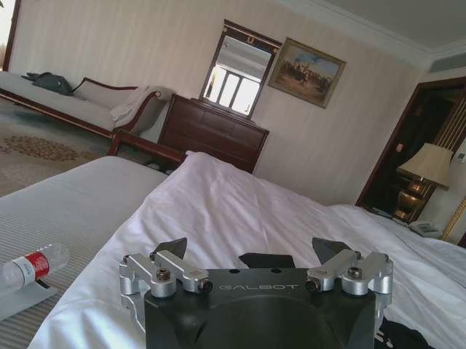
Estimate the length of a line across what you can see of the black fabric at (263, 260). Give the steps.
Physical span ≈ 13.5 cm
Edge pixels: (241, 260), (293, 260)
Span in pixels = 293 − 241 = 52 px
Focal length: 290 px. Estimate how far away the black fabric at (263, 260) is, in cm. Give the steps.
Depth = focal length × physical span ÷ span in pixels = 290 × 13.5 ÷ 52 = 75.3 cm
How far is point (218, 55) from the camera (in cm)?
344.5
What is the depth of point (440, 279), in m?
1.08
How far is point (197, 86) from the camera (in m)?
3.57
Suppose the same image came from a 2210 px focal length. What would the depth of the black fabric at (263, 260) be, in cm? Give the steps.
Depth = focal length × physical span ÷ span in pixels = 2210 × 13.5 ÷ 52 = 573.8 cm
